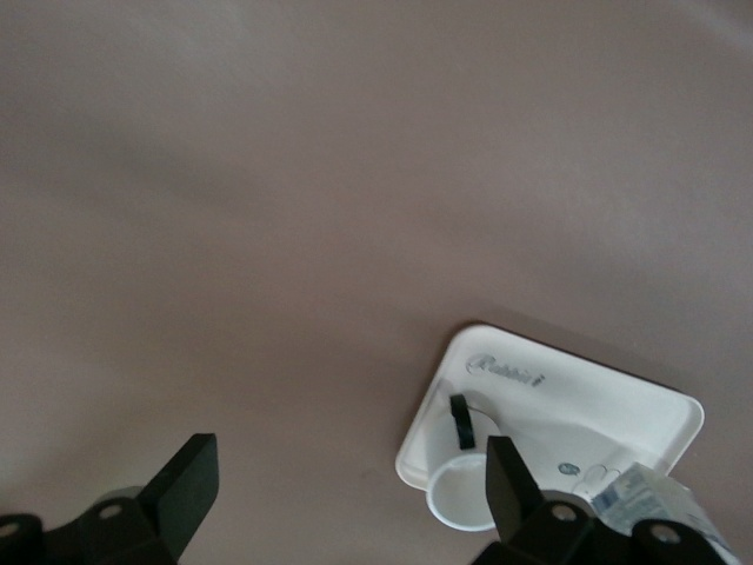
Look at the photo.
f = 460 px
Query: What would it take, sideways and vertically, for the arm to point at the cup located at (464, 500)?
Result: Right 93 mm, then down 174 mm
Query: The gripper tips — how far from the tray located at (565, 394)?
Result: Approximately 407 mm
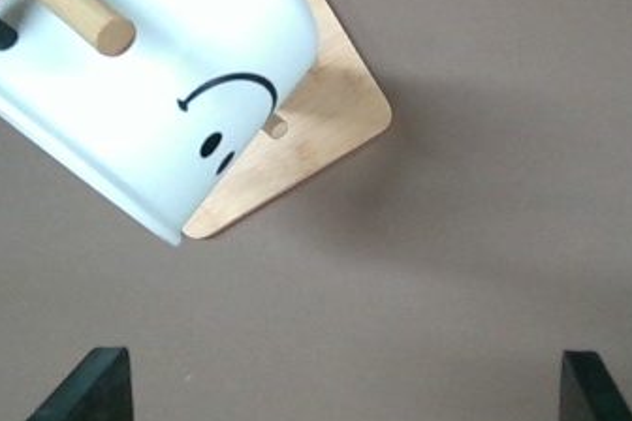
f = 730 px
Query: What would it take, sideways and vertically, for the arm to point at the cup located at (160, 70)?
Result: Left 56 mm, then up 71 mm
